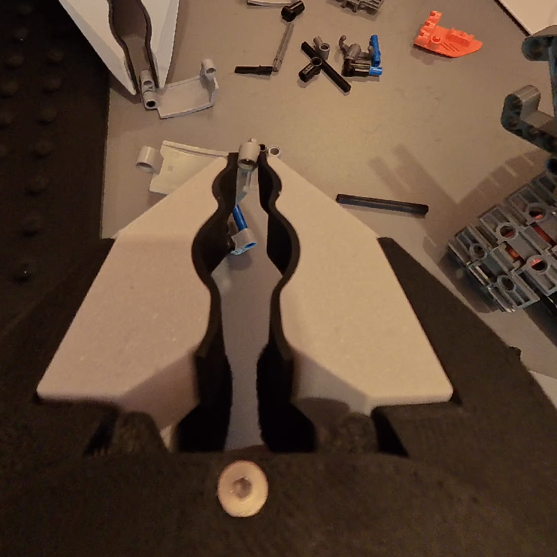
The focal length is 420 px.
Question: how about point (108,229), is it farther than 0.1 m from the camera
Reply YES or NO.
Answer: YES

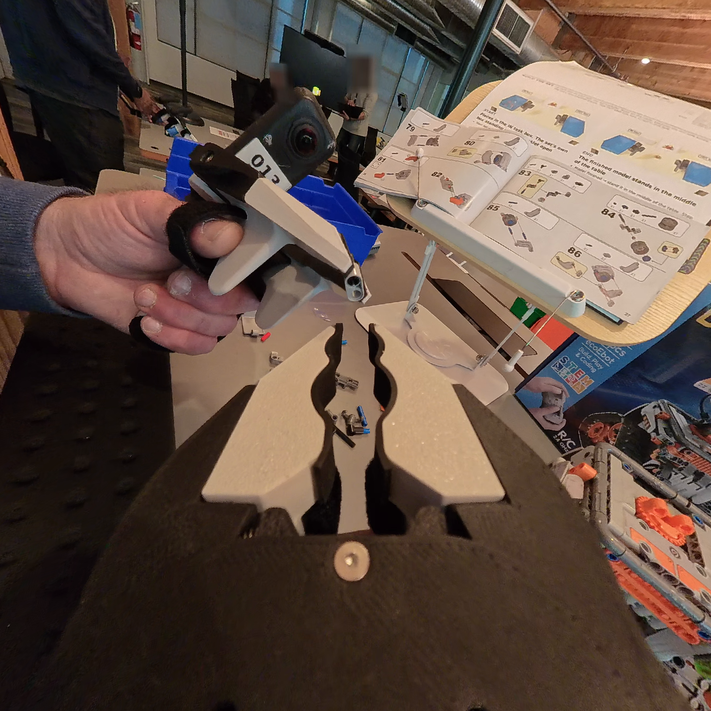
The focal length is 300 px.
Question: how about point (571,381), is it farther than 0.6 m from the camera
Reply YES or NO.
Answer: NO

